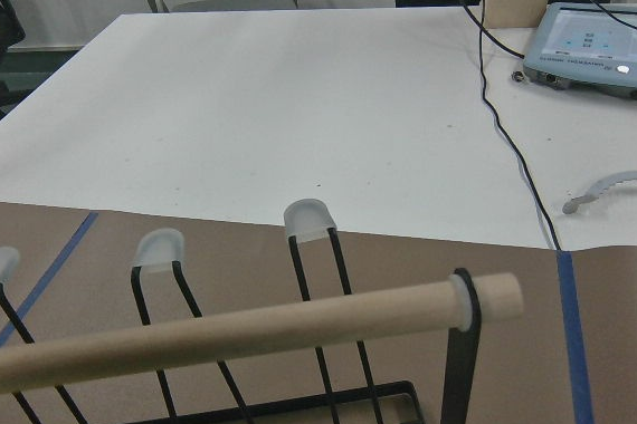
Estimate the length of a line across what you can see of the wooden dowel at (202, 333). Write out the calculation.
Actual span ≈ 1.3 cm
Edge pixels: (200, 318), (206, 361)
Span in pixels = sqrt((206 - 200)^2 + (361 - 318)^2) = 43 px
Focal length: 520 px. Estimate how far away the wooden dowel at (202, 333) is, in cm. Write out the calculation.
Depth = focal length * actual span / span in pixels = 520 * 1.3 / 43 = 15.7 cm
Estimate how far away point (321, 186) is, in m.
0.634
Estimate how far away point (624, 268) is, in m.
0.364
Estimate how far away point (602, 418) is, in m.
0.296
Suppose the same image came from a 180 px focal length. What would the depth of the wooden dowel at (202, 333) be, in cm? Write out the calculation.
Depth = focal length * actual span / span in pixels = 180 * 1.3 / 43 = 5.4 cm
